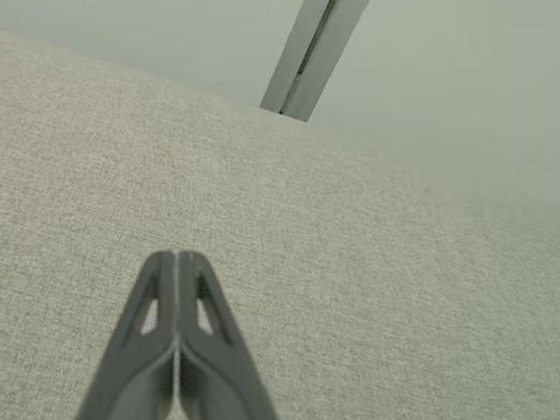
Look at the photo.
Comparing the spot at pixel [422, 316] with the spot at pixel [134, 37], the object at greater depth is the spot at pixel [134, 37].
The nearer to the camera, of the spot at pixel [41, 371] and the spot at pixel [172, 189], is the spot at pixel [41, 371].
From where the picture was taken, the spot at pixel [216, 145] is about 35.5 centimeters away.
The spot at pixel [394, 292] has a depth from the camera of 29.6 centimeters.
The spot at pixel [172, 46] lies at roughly 72.8 centimeters from the camera.
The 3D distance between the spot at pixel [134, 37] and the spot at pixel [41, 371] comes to 63.1 centimeters.
